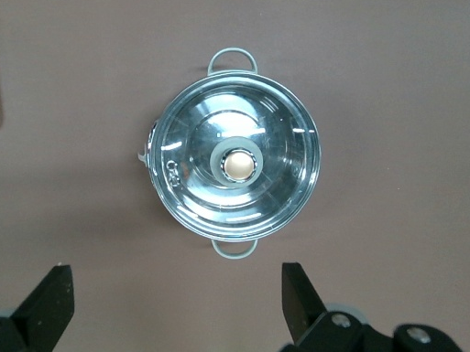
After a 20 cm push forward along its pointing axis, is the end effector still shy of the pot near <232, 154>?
Yes.

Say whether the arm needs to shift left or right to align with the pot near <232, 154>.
Right.

